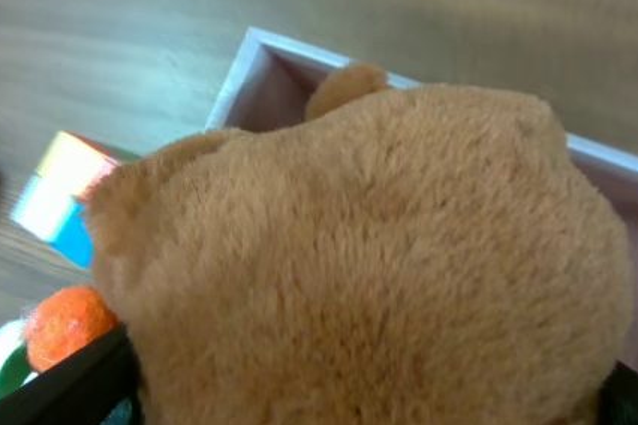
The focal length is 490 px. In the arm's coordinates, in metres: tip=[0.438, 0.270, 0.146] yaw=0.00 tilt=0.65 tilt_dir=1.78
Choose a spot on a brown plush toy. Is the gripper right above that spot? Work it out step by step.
Brown plush toy: at (364, 267)
Where the gripper would land: (343, 336)
Offset right in the picture ≈ 0.008 m
Offset up in the picture ≈ 0.014 m
Picture right, in the arm's axes = (cos(yaw), sin(yaw)) = (cos(0.00), sin(0.00)) = (1.000, 0.000)
Picture up, in the arm's axes = (-sin(yaw), cos(yaw)) = (0.000, 1.000)
Move = offset right × picture right + offset up × picture up = 0.008 × (1.000, 0.000) + 0.014 × (0.000, 1.000) = (0.008, 0.014) m
Goal = tip + move = (0.438, 0.270) + (0.008, 0.014) = (0.446, 0.284) m
Length of the move = √(0.008² + 0.014²) = 0.016 m
Lined up (within 0.02 m)? 0.016 < 0.02, so yes
